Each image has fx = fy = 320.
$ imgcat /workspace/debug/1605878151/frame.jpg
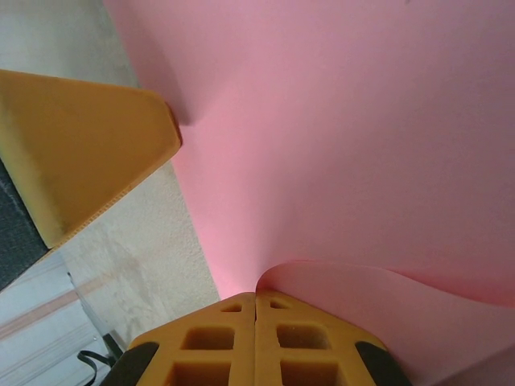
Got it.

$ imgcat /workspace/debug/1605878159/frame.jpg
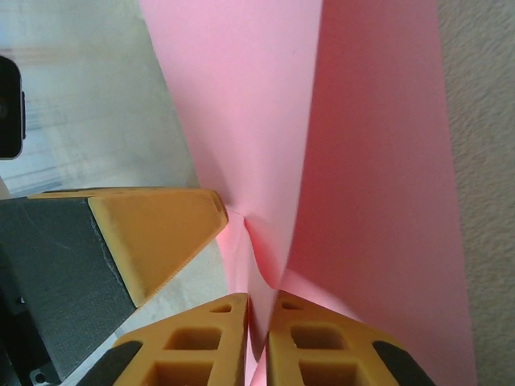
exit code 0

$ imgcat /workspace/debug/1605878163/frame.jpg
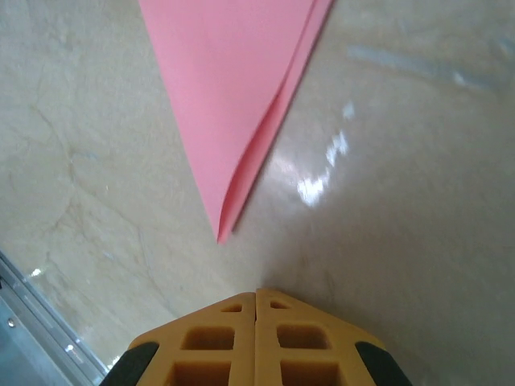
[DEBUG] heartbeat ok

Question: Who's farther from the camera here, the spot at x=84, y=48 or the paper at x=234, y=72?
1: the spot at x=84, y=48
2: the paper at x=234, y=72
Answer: 1

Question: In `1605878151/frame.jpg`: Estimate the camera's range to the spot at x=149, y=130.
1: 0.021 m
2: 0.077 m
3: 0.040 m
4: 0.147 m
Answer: 2

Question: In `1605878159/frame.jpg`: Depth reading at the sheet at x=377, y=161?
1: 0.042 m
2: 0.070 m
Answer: 2

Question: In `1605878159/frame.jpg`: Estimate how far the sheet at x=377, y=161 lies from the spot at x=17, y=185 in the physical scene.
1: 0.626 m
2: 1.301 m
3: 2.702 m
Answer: 1

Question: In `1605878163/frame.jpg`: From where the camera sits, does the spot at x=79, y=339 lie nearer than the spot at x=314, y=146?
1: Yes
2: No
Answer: 2

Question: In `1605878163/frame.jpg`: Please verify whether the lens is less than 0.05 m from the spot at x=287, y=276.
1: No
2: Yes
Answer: 1

